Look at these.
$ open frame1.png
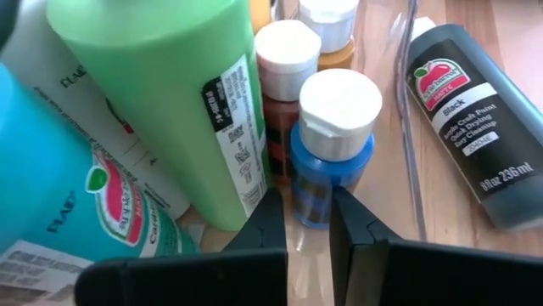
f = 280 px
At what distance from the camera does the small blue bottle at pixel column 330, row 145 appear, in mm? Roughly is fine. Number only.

94

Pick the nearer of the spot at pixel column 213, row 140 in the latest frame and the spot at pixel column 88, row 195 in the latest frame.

spot at pixel column 88, row 195 in the latest frame

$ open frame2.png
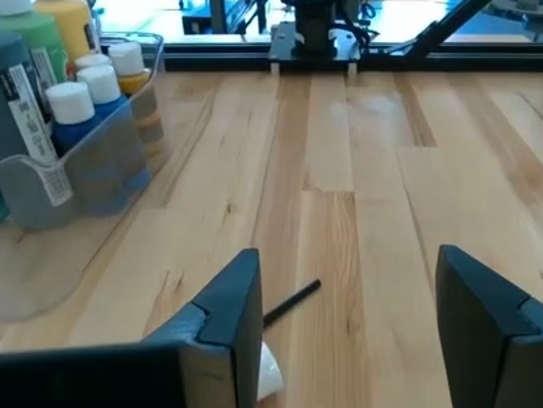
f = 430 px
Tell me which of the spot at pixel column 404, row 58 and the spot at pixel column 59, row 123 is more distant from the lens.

spot at pixel column 404, row 58

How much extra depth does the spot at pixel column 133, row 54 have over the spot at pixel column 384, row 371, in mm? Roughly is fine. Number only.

149

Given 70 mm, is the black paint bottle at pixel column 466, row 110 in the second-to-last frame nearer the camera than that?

No

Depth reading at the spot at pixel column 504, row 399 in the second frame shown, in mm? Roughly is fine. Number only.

62

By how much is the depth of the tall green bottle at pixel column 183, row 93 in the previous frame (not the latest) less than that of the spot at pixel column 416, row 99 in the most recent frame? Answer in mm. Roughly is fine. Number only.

432

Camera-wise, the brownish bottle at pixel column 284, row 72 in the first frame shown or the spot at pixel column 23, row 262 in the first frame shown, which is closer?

spot at pixel column 23, row 262 in the first frame shown

